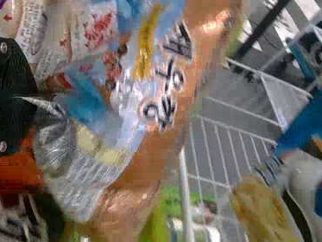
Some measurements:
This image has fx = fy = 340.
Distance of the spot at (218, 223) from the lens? 68.7 cm
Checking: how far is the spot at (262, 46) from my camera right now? 267.3 cm
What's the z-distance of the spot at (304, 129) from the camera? 41.4 cm
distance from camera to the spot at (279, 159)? 41.6 cm
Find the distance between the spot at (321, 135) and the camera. 38.8 cm
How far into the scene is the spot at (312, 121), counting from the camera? 41.0 cm
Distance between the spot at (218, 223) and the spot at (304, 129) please 33.8 cm
